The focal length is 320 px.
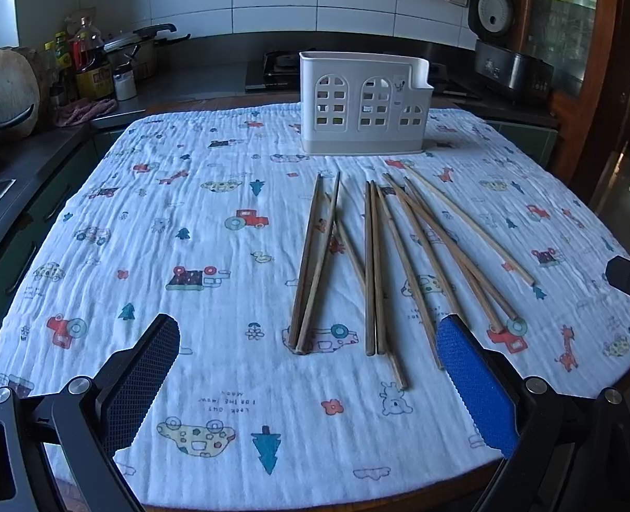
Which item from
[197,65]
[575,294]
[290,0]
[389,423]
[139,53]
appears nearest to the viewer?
[389,423]

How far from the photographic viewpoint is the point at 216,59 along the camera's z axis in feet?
3.34

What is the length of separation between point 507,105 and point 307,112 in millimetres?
858

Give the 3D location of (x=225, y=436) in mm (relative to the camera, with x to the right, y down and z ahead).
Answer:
(-56, 116, 175)

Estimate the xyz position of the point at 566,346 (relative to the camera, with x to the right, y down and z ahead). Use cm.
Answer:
(22.7, 8.8, 21.6)

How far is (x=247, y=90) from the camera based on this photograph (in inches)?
29.27

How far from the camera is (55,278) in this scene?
248mm

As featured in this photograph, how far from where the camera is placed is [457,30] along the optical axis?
1058mm

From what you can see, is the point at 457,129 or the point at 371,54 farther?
the point at 457,129

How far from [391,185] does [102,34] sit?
4.276 feet

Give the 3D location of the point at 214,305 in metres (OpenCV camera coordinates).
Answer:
(-0.081, 0.041, 0.251)

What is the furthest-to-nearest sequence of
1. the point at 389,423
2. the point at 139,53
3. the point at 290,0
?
the point at 290,0 → the point at 139,53 → the point at 389,423

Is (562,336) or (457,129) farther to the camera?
(457,129)

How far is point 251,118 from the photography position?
21.65 inches

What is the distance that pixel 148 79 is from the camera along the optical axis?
0.90m

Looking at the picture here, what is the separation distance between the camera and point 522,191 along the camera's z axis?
15.70 inches

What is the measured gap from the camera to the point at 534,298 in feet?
0.84

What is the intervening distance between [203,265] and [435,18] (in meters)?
1.40

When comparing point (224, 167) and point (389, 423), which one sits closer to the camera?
point (389, 423)

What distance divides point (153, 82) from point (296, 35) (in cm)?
56.5

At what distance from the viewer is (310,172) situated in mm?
407

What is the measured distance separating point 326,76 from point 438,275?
0.28 meters

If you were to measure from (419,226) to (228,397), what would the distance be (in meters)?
0.24
